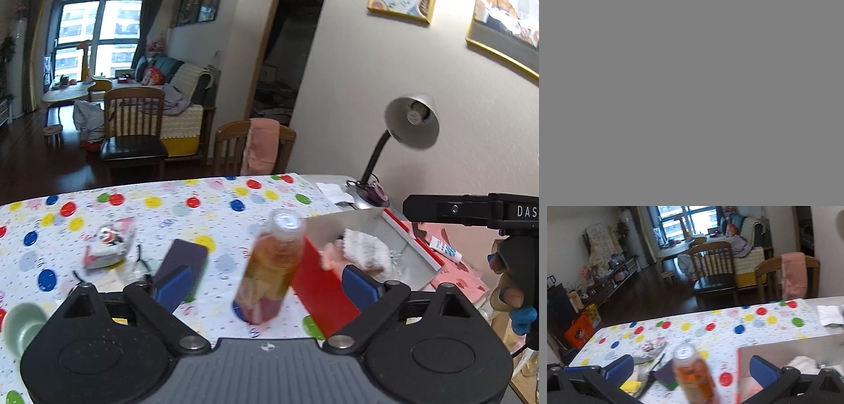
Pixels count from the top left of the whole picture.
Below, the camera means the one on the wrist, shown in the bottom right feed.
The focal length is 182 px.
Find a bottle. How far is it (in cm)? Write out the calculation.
Pixel: (694, 377)
Edges: (677, 383), (708, 366)
Size in the image = √((708 − 677)² + (383 − 366)²) = 35 px
True size ≈ 5.9 cm
Distance = focal length × true size ÷ size in the image = 182 × 5.9 ÷ 35 = 30.7 cm
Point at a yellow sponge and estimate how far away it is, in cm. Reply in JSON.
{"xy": [632, 386], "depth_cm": 42.1}
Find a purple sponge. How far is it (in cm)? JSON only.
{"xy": [667, 374], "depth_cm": 45.4}
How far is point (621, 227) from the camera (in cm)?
387.8
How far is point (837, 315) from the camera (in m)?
0.460
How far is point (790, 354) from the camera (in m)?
0.344
